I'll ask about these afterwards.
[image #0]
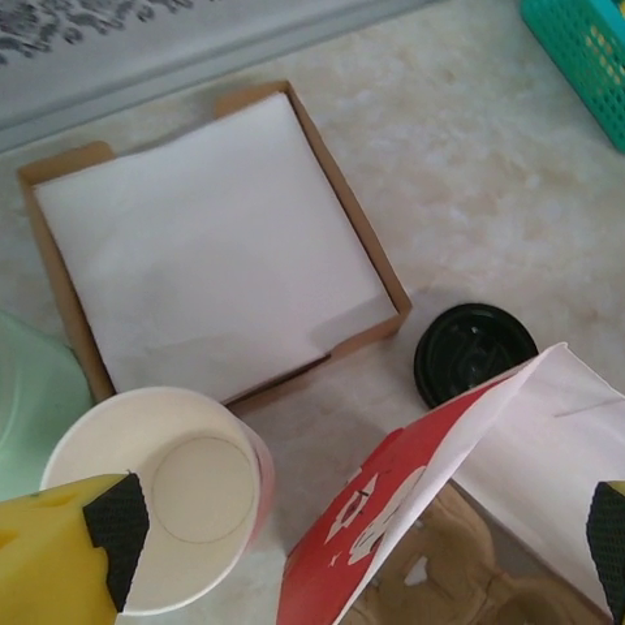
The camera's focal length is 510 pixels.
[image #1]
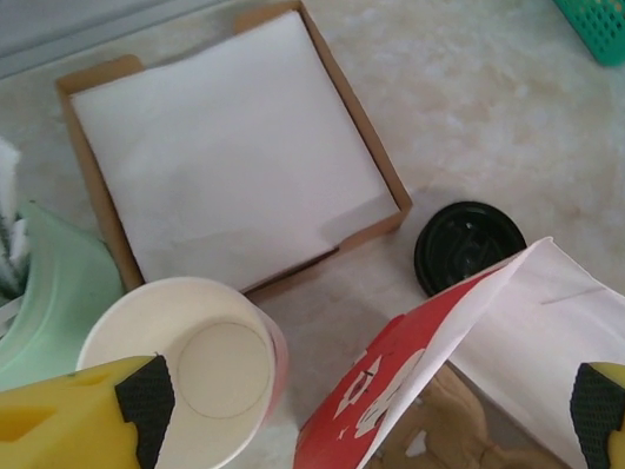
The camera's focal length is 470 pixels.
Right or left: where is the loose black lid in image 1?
right
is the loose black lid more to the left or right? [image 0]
right
